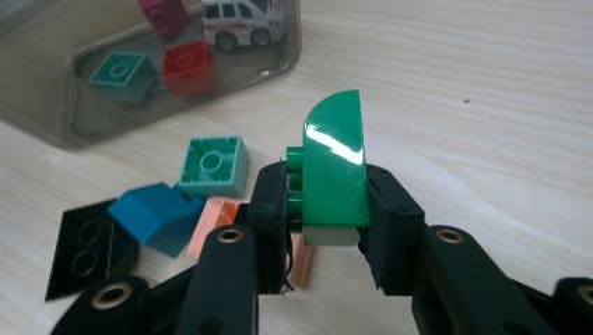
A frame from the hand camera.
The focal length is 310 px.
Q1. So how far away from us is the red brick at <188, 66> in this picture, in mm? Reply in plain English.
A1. The distance from the camera to the red brick at <188, 66> is 191 millimetres.

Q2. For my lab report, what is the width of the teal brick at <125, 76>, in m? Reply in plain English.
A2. The width of the teal brick at <125, 76> is 0.031 metres.

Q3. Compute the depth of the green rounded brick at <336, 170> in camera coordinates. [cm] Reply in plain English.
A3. The green rounded brick at <336, 170> appears at a camera distance of 9.2 centimetres.

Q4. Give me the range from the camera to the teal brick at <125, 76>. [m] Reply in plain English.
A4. The depth of the teal brick at <125, 76> is 0.179 metres.

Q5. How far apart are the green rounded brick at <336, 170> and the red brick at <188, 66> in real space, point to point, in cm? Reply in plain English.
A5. A straight line from the green rounded brick at <336, 170> to the red brick at <188, 66> would be 14.2 centimetres long.

